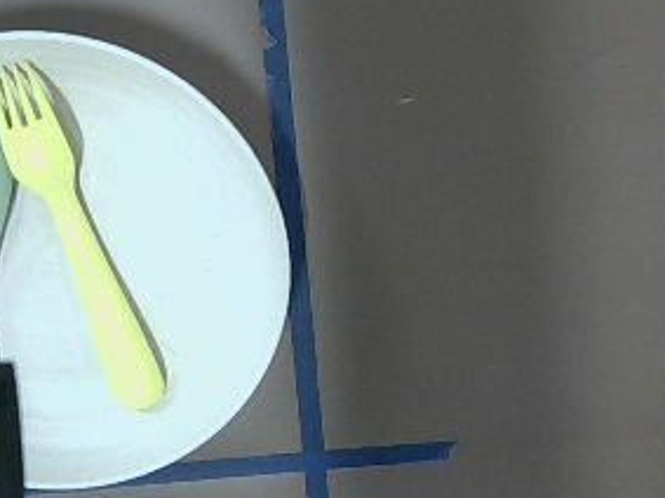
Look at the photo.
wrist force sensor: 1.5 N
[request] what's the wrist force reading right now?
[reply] The wrist force sensor reads 1.5 N.
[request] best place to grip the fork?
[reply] around the middle of its handle
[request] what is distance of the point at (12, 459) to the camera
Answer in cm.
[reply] Roughly 14.3 cm.
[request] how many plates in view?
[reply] just one
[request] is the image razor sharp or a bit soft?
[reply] a bit soft
